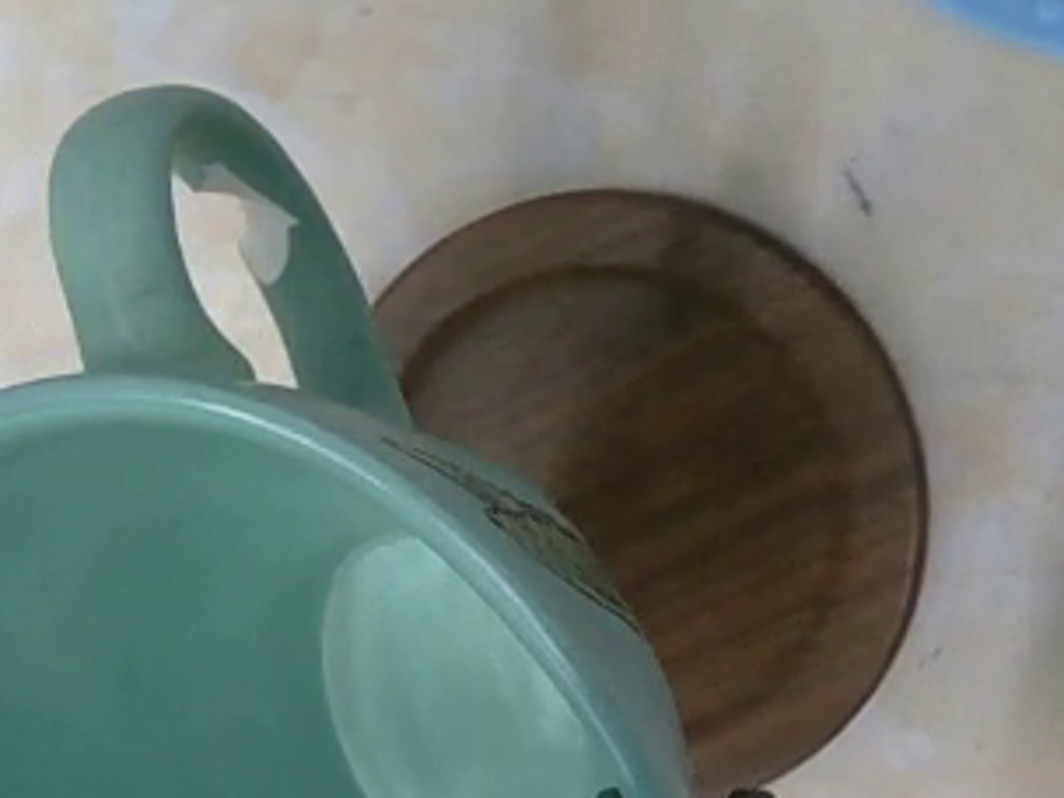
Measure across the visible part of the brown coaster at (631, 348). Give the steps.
True span ≈ 8.5 cm
Edge pixels: (519, 206), (874, 687)
Span in pixels = √((874 - 519)² + (687 - 206)²) = 598 px
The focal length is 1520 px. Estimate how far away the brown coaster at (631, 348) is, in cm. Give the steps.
Distance = focal length · true span / span in pixels = 1520 · 8.5 / 598 = 21.6 cm
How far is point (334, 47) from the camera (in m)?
0.21
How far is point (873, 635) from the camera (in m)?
0.22
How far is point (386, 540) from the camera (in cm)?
17.3
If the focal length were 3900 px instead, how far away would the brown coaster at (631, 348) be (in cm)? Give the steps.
Distance = focal length · true span / span in pixels = 3900 · 8.5 / 598 = 55.4 cm
